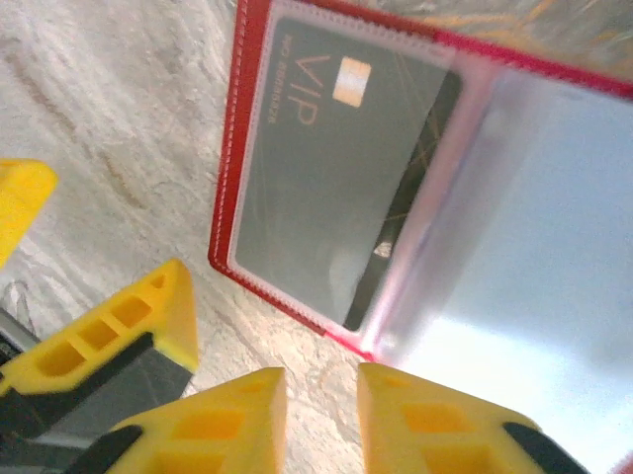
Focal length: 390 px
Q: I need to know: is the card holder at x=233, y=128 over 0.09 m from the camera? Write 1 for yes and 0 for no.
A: 1
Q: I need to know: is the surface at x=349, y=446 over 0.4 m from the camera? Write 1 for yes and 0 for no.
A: 0
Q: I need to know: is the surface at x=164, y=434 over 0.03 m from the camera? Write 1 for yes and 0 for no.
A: 1
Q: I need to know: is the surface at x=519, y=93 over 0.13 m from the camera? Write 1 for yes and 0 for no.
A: 0
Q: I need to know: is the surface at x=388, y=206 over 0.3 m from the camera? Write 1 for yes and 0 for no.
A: 0
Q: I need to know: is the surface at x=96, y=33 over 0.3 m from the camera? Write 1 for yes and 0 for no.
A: 0
